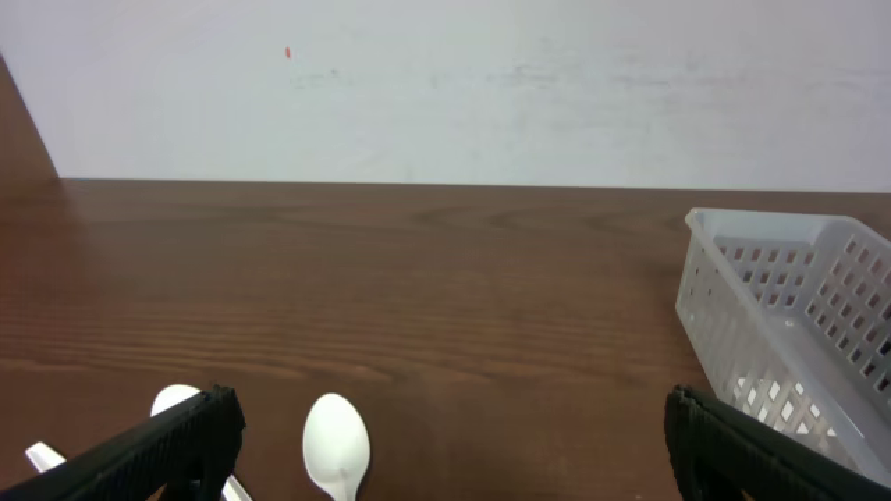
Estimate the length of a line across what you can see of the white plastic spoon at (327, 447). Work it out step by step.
Actual size: about 3.9 cm
Edge pixels: (304, 447), (369, 447)
Apparent size = 369 - 304 = 65 px
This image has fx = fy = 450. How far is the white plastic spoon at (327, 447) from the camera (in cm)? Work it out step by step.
Distance from the camera = focal length * actual size / apparent size = 450 * 3.9 / 65 = 27.0 cm
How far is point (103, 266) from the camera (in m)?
0.437
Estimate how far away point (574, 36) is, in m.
0.519
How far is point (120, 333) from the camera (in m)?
0.356
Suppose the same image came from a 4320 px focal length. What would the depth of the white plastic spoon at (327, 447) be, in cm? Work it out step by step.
Distance from the camera = focal length * actual size / apparent size = 4320 * 3.9 / 65 = 259.2 cm
